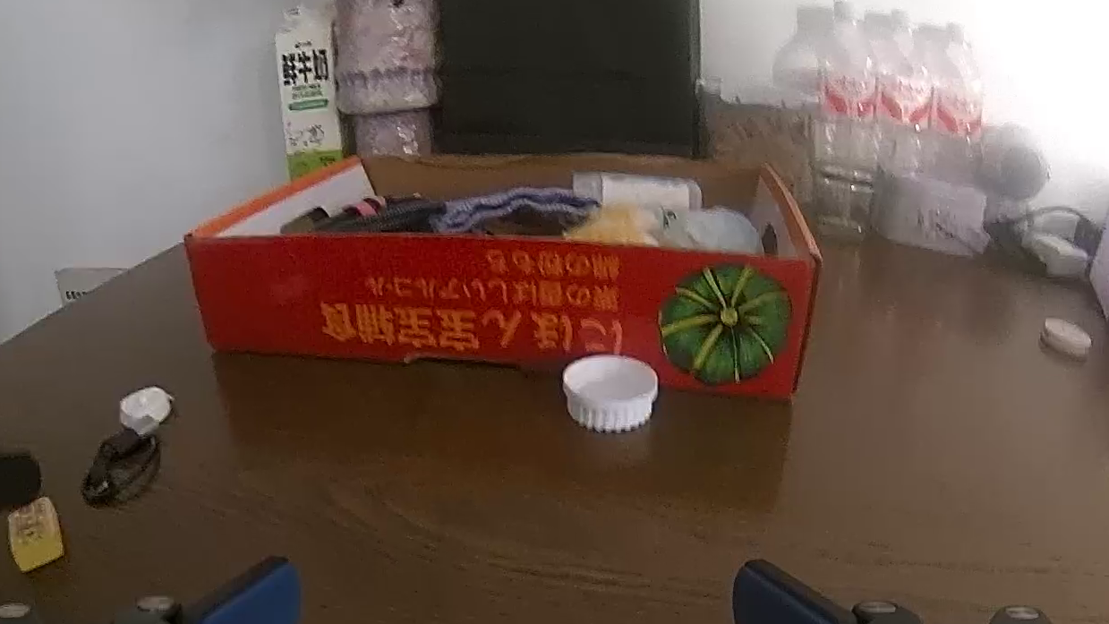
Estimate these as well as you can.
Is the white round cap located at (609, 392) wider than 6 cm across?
nope
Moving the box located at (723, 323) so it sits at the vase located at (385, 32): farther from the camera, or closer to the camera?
farther
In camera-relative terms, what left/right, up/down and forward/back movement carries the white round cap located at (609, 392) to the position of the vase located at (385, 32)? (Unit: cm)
17.7 left, 38.2 up and 32.2 forward
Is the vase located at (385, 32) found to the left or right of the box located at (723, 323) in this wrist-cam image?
left
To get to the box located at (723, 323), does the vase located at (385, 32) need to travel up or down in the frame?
down
